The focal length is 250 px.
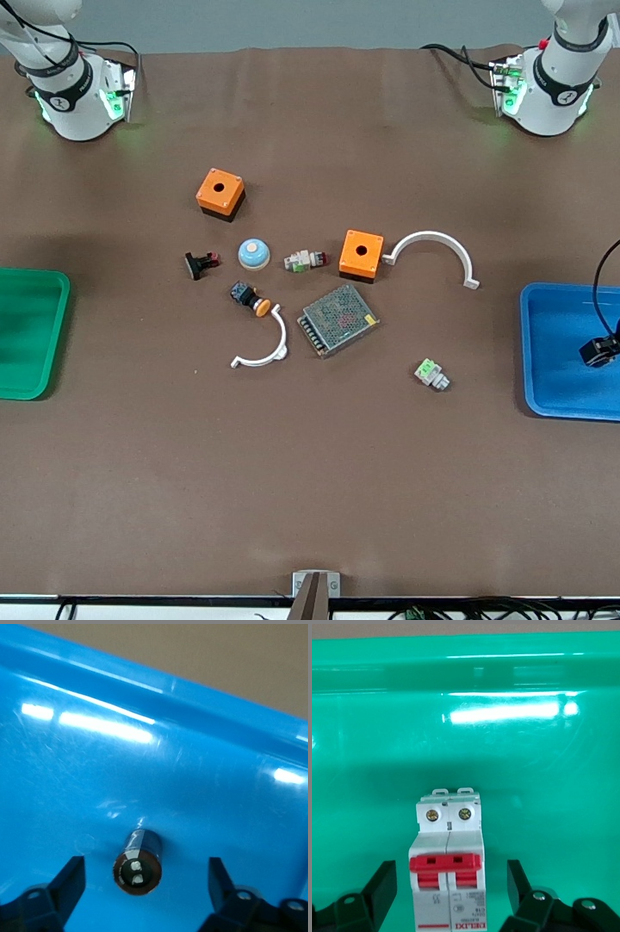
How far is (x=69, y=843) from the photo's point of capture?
19.3cm

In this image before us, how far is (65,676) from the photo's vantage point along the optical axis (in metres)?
0.169

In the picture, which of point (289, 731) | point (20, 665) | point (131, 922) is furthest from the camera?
point (131, 922)

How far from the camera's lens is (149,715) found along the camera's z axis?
0.592 feet

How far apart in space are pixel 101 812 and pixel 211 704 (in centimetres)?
11.0

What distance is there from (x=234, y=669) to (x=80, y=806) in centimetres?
15.2

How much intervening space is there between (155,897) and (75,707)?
0.514 feet

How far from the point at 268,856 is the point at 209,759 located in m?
0.088

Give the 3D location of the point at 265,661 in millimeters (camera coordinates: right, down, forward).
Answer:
(81, -84, 176)

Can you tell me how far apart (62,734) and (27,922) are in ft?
0.428

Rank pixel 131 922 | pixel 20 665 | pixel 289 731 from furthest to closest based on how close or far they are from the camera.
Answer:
pixel 131 922 → pixel 20 665 → pixel 289 731

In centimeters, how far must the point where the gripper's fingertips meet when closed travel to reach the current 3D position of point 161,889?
3.9

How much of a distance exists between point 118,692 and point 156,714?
0.030 meters

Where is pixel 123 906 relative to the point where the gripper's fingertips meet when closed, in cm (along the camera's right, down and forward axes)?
(-1.9, 3.8, 3.2)

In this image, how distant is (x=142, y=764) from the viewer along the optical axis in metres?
0.185

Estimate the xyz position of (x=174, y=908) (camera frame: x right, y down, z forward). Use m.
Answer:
(0.017, 0.103, 0.194)

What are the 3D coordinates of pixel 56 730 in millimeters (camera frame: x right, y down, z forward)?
(-71, -35, 185)

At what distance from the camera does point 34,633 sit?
0.505 ft

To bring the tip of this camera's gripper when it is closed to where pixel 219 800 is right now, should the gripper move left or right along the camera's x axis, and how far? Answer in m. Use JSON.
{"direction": "right", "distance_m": 0.055}

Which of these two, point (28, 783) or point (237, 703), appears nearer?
point (237, 703)

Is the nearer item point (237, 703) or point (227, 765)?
point (237, 703)

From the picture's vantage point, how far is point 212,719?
162mm

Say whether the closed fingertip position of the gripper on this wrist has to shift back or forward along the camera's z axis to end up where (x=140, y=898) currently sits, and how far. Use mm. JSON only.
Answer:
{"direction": "forward", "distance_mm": 31}

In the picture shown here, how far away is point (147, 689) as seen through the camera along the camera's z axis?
6.13 inches

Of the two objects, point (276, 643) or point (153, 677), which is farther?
point (276, 643)

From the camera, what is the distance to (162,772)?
0.185 m

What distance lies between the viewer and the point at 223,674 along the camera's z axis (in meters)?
0.178
